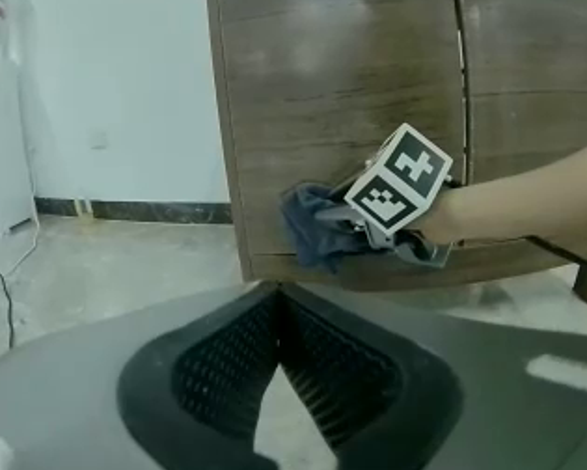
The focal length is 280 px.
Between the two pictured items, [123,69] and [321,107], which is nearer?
[321,107]

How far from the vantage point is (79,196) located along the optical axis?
1.092m

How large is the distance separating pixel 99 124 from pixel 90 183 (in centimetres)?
28.3

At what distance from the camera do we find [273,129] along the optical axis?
39.1cm

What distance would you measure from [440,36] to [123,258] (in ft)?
3.335

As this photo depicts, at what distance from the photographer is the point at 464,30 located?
30.3cm

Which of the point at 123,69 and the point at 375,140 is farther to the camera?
the point at 123,69

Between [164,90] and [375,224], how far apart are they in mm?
927

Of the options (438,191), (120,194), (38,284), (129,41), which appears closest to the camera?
(438,191)

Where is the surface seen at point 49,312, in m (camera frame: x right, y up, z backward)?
(-0.599, -0.238, -0.588)

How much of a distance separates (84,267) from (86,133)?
0.589m

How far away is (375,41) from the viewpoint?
1.059 feet

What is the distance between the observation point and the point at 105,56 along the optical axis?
79.7cm

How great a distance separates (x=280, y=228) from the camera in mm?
463

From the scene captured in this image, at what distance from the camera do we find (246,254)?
492mm

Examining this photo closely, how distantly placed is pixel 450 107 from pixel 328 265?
0.296 m

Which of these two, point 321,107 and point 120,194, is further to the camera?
point 120,194

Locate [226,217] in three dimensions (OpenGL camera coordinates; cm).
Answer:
(-25.4, 6.2, -105.8)

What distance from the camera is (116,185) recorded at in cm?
104.7

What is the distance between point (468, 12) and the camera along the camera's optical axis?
288 mm

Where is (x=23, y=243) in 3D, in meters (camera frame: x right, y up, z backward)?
(-1.070, -0.114, -0.877)

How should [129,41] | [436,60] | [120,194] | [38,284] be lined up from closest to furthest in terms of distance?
[436,60] → [38,284] → [129,41] → [120,194]

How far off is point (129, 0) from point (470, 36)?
1126mm
